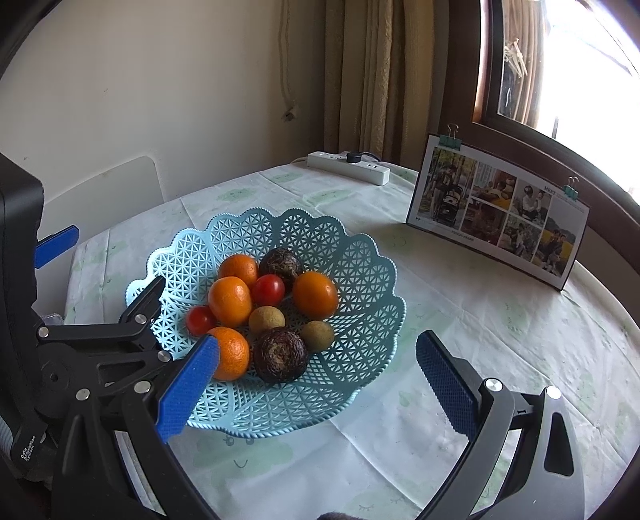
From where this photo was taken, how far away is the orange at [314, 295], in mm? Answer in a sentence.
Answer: From where the picture was taken, the orange at [314, 295] is about 196 millimeters away.
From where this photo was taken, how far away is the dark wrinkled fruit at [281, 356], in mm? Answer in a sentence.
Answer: From where the picture was taken, the dark wrinkled fruit at [281, 356] is about 160 millimeters away.
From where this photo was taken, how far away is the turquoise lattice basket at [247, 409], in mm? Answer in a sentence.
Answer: From where the picture was taken, the turquoise lattice basket at [247, 409] is about 132 millimeters away.
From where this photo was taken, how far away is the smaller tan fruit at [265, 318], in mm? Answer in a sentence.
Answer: From where the picture was taken, the smaller tan fruit at [265, 318] is about 181 millimeters away.
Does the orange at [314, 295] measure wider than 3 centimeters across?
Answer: yes
